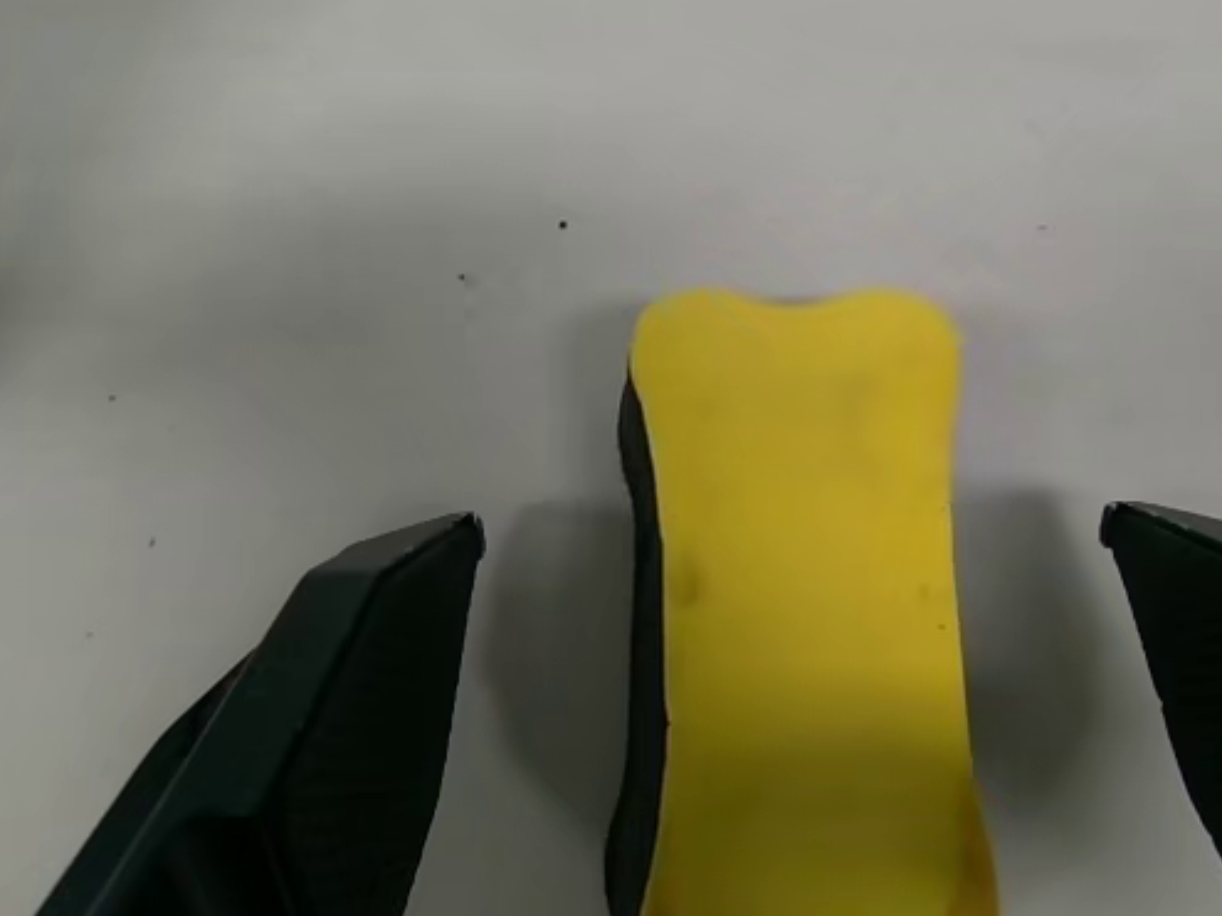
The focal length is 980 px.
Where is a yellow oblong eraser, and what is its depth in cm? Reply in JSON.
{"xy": [796, 833], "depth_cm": 9.0}
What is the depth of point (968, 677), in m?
0.11
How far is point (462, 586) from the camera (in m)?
0.09
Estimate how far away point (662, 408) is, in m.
0.10
